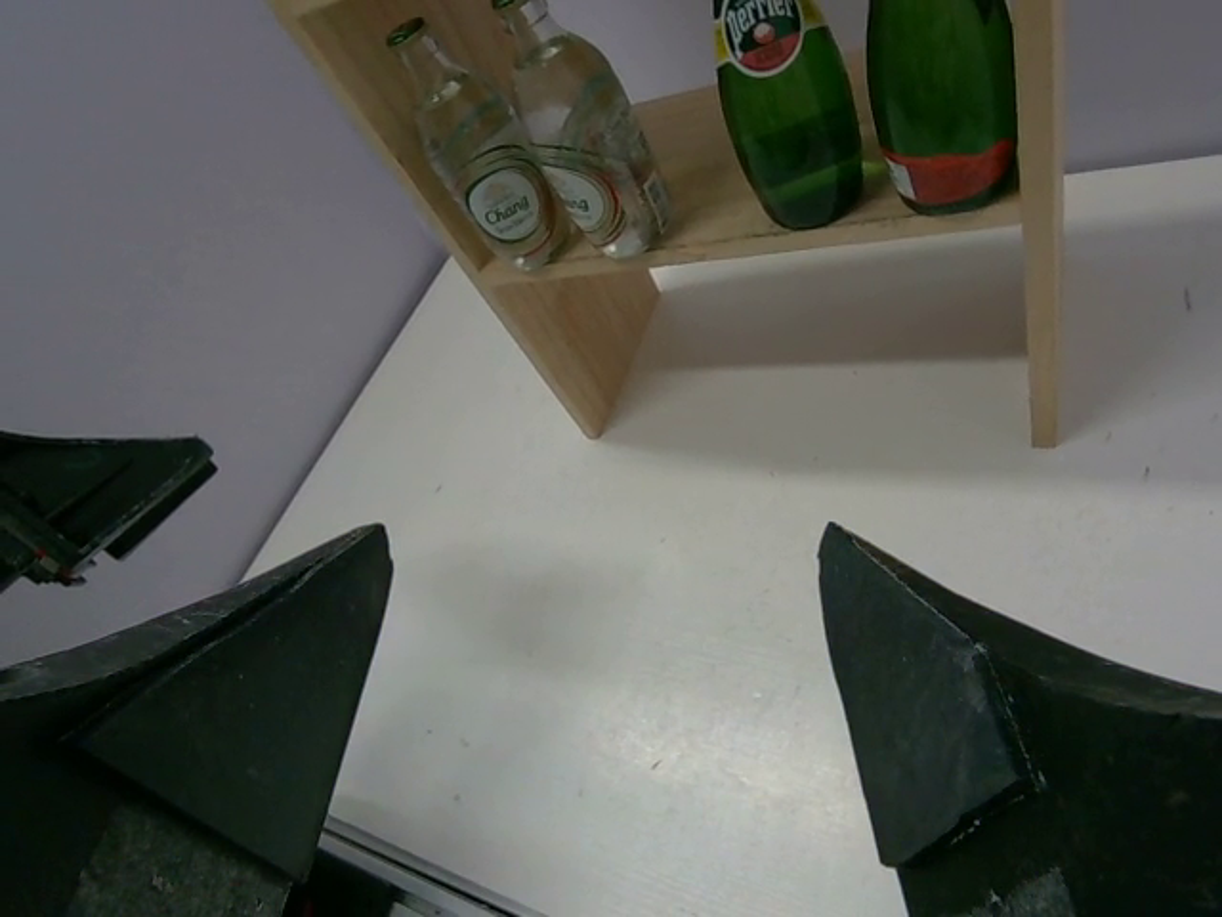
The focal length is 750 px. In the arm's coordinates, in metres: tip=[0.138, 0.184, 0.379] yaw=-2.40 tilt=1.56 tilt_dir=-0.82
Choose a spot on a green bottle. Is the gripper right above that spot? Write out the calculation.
Green bottle: at (940, 56)
Going straight down, the gripper lands at: (899, 880)
Gap right in the image ≈ 0.124 m
Gap up in the image ≈ 0.279 m
Image right, in the arm's axes = (cos(yaw), sin(yaw)) = (cos(-2.40), sin(-2.40)) = (-0.737, -0.675)
Image up, in the arm's axes = (-sin(yaw), cos(yaw)) = (0.675, -0.737)
Move = gap right * image right + gap up * image up = 0.124 * (-0.737, -0.675) + 0.279 * (0.675, -0.737) = (0.097, -0.289) m
Goal = tip + move = (0.138, 0.184) + (0.097, -0.289) = (0.235, -0.105) m
Distance to move = sqrt(0.097^2 + (-0.289)^2) = 0.305 m
Lined up (within 0.02 m)? 0.305 >= 0.02, so no
